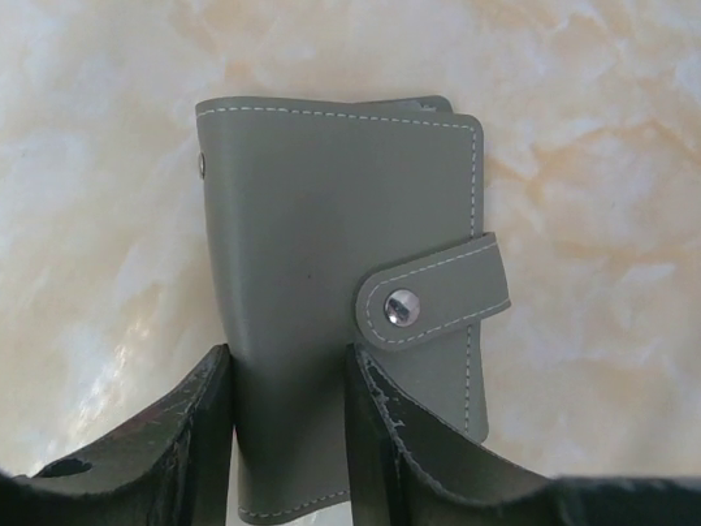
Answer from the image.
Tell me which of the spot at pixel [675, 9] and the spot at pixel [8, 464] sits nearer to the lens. The spot at pixel [8, 464] is the nearer one.
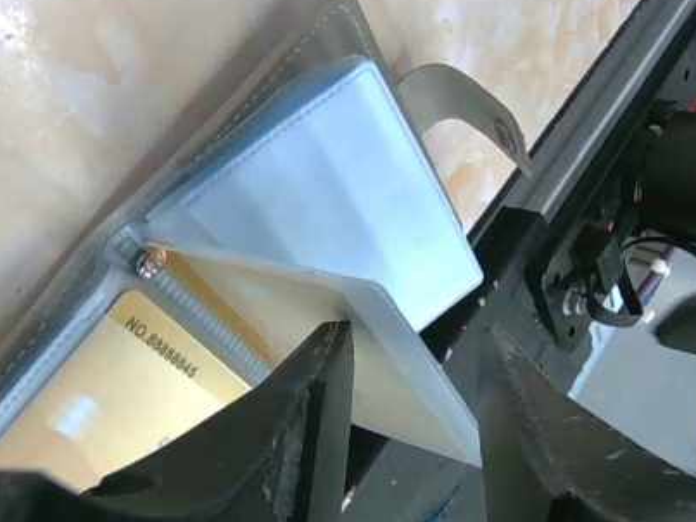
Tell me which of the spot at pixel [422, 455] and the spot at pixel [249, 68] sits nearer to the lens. The spot at pixel [249, 68] is the nearer one.
